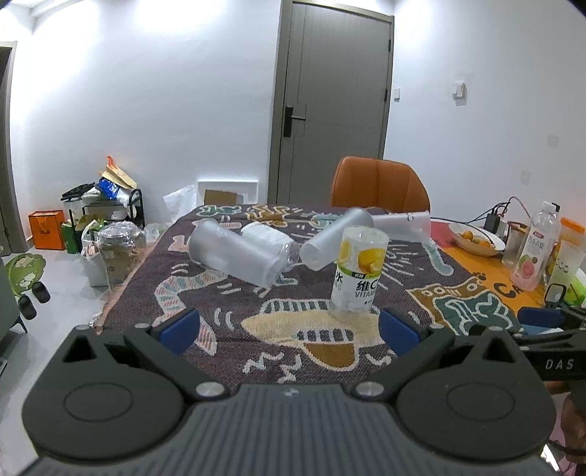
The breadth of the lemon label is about 5.7 cm.
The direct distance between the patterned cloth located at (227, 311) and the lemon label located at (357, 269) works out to 18.7 cm.
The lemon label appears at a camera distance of 32.7 cm.
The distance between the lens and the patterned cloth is 36.9 cm.
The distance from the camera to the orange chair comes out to 110.3 cm.
